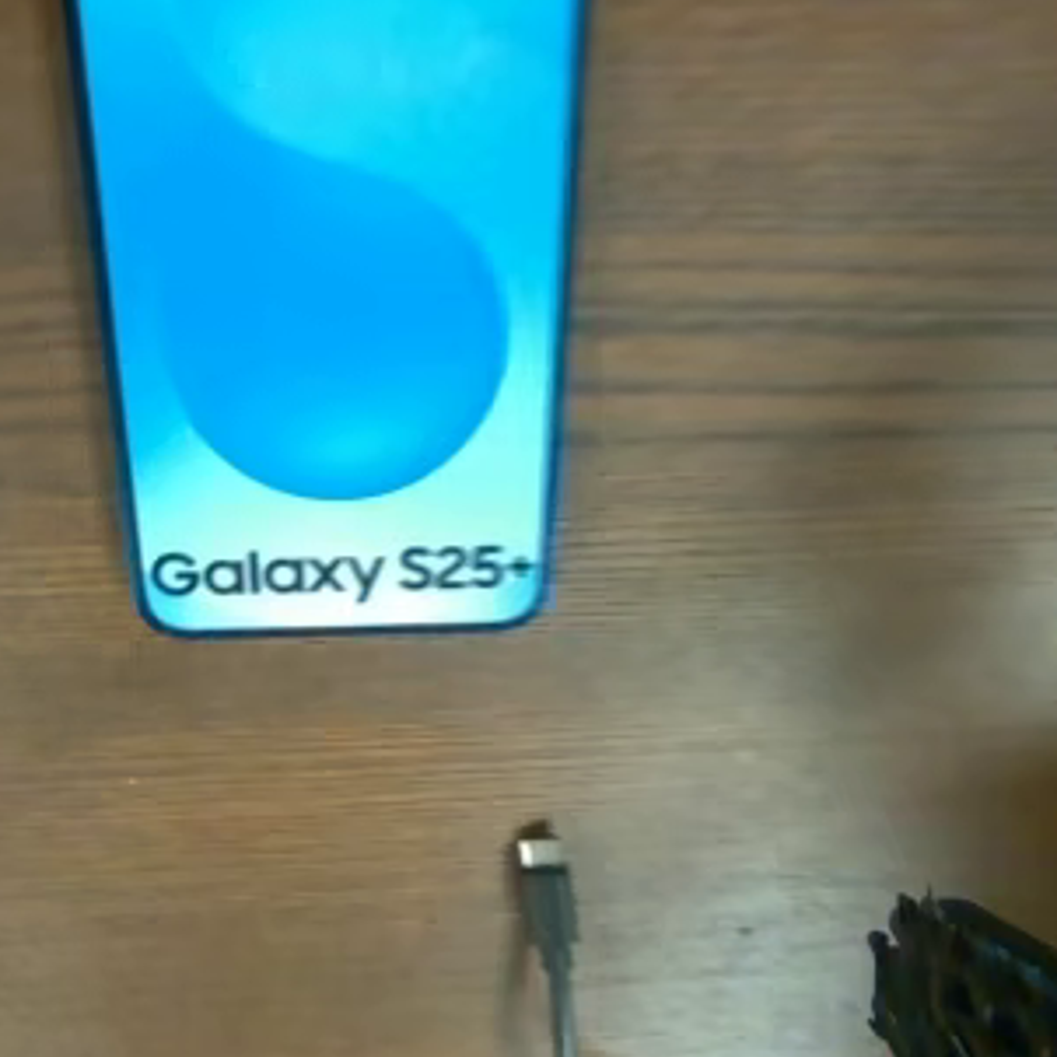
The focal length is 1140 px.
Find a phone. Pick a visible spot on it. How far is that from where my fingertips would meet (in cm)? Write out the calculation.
Where the fingertips would meet: at (372, 951), depth ≈ 9.5 cm
Phone: at (323, 57), depth ≈ 16.6 cm
Ahead = object depth - fingertip depth = 16.6 - 9.5 = 7.1 cm
Right of the fingertips ≈ -0.8 cm
Down from the fingertips ≈ -10.6 cm
Total distance = √(ahead² + right² + down²) = √(7.1² + (-0.8)² + (-10.6)²) = 12.8 cm
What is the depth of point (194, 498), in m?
0.20
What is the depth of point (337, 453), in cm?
19.4
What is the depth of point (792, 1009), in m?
0.27
